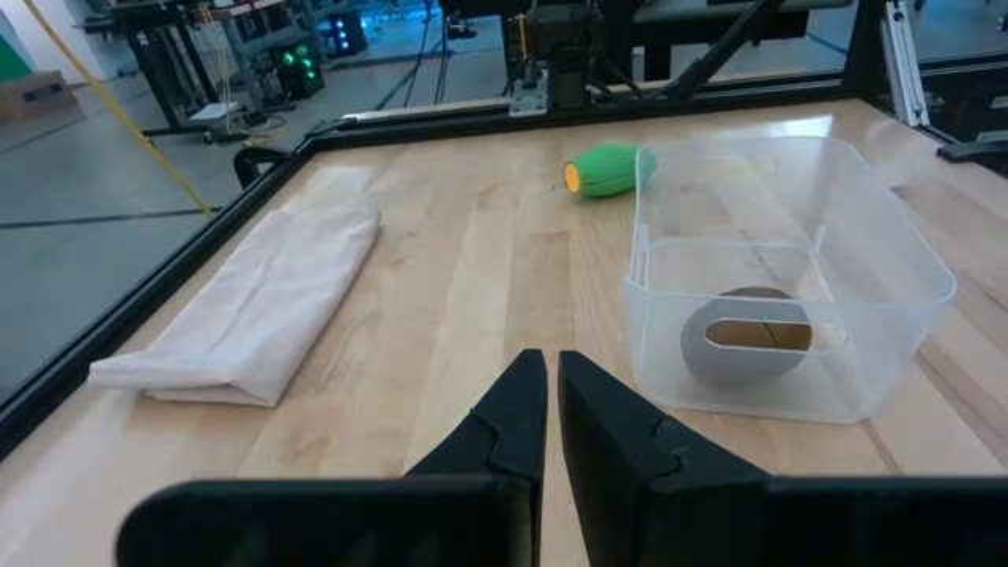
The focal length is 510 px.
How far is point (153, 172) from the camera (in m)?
3.38
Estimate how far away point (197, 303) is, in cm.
39.8
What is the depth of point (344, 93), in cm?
451.3
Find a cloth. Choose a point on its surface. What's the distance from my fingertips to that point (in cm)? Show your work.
Where the fingertips would meet: at (555, 378), depth ≈ 11.0 cm
Cloth: at (226, 355), depth ≈ 33.7 cm
Forward = object depth - fingertip depth = 33.7 - 11.0 = 22.7 cm
Right of the fingertips ≈ -19.8 cm
Down from the fingertips ≈ 2.5 cm
Total distance = √(forward² + right² + down²) = √(22.7² + (-19.8)² + 2.5²) = 30.2 cm
